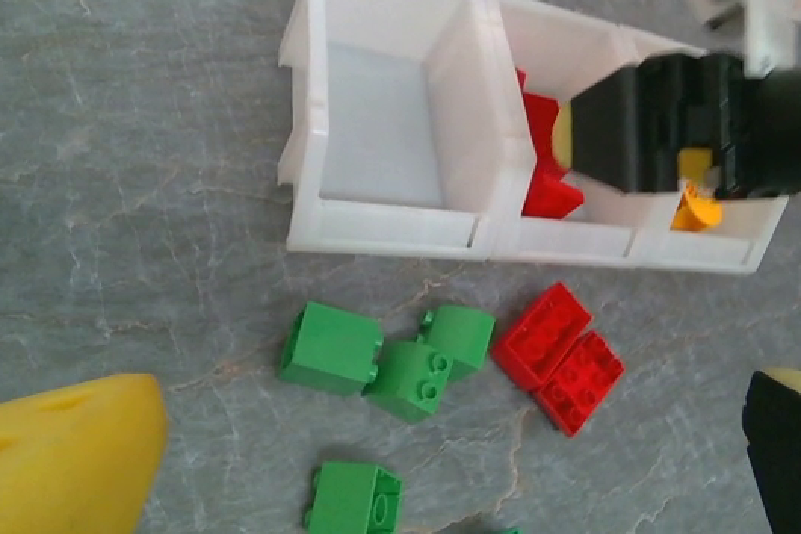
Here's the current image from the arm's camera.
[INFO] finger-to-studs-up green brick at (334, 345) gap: 20.6 centimetres
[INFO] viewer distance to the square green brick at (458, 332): 32.5 centimetres
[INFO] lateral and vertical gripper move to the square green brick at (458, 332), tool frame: Right: 0.5 centimetres / down: 14.4 centimetres
